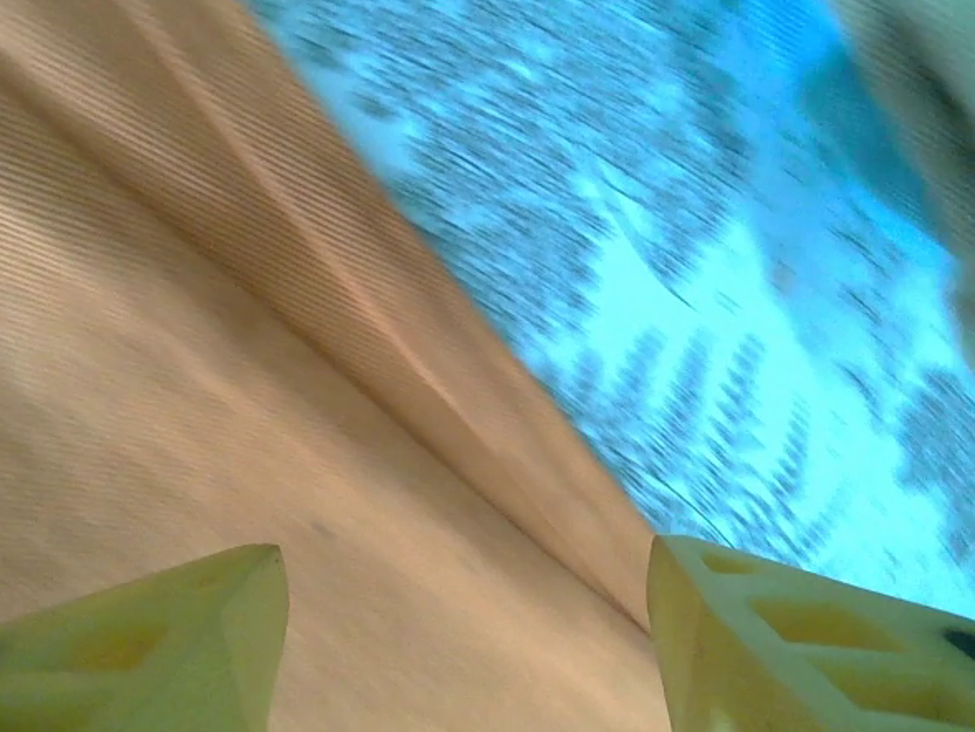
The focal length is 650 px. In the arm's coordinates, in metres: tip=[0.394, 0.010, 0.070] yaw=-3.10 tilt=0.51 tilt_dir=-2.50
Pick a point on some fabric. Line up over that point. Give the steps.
Fabric: pixel (192, 350)
Where the gripper would land: (355, 450)
Gap right in the picture ≈ -0.033 m
Gap up in the picture ≈ 0.026 m
Picture right, in the arm's axes = (cos(yaw), sin(yaw)) = (cos(-3.10), sin(-3.10)) = (-0.999, -0.042)
Picture up, in the arm's axes = (-sin(yaw), cos(yaw)) = (0.042, -0.999)
Move = gap right × picture right + gap up × picture up = -0.033 × (-0.999, -0.042) + 0.026 × (0.042, -0.999) = (0.034, -0.025) m
Target = tip + move = (0.394, 0.010) + (0.034, -0.025) = (0.428, -0.015) m
Length of the move = √(0.034² + (-0.025)²) = 0.042 m
Lined up to begin with (within 0.02 m)? 0.042 ≥ 0.02, so no
